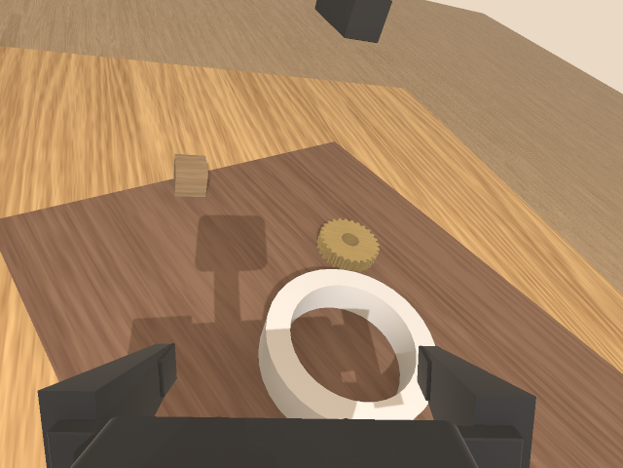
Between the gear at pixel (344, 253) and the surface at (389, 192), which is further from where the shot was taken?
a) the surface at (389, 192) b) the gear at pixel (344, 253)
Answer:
a)
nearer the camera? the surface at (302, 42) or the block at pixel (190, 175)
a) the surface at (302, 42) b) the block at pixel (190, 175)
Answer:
b)
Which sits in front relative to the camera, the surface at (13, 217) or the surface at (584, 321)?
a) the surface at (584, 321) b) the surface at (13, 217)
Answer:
b)
